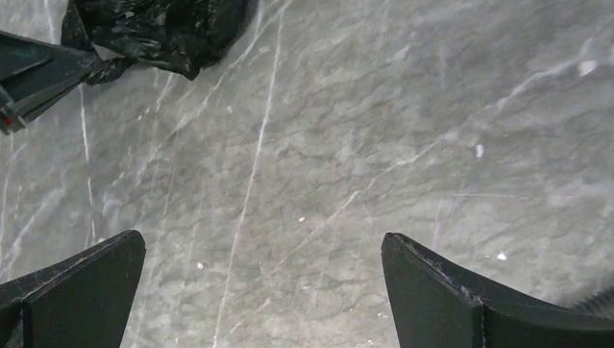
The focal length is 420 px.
The surface at x=259, y=241 and the surface at x=318, y=231 sit about 5cm from each other.
Between the surface at x=23, y=89 and the surface at x=409, y=243, the one that lies farther from the camera is the surface at x=23, y=89.
Of the surface at x=484, y=333 and the surface at x=167, y=79, the one farther from the camera is the surface at x=167, y=79.
